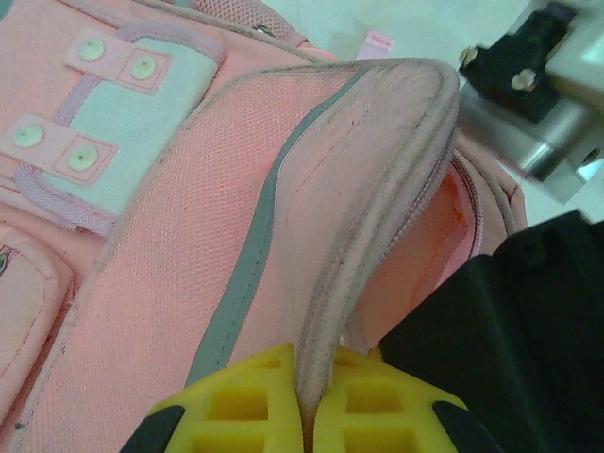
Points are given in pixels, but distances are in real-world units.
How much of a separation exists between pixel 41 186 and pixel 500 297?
19.5 centimetres

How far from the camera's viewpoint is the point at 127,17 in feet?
0.699

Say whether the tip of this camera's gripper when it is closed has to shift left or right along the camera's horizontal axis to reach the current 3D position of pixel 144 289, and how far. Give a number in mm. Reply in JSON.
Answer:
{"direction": "left", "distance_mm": 66}

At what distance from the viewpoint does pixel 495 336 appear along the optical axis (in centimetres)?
8.0

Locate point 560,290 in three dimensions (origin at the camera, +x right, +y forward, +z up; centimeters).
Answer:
(5.5, 7.9, -1.4)

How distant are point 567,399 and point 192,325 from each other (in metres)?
0.119

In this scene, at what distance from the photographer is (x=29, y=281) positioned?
0.526 ft

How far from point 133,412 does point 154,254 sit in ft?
0.198

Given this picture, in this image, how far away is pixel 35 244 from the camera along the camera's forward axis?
167 millimetres

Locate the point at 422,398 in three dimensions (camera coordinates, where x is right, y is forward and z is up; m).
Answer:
(0.021, 0.065, -0.031)

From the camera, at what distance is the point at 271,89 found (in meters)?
0.167

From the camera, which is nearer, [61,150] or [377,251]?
[377,251]

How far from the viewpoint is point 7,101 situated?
0.638ft

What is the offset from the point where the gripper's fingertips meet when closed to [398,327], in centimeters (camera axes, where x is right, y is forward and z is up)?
(2.4, 0.6, 0.7)

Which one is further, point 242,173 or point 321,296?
point 242,173

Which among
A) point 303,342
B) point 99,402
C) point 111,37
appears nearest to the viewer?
point 303,342

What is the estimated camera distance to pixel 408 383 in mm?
70

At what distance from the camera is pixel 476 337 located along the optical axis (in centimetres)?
8.3

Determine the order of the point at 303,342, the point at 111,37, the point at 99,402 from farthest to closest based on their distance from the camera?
the point at 111,37 → the point at 99,402 → the point at 303,342

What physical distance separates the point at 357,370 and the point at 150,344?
0.330ft

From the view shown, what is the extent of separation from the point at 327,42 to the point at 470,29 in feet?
0.537

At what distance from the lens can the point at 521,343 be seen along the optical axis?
8.1cm

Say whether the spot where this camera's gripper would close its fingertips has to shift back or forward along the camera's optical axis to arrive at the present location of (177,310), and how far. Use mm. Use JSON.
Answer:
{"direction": "forward", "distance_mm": 53}

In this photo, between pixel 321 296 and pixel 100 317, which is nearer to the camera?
pixel 321 296

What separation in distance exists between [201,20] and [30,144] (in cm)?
11.3

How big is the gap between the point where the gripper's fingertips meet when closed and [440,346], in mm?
32

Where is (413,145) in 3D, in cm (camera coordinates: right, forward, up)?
(2.3, 7.8, 1.7)
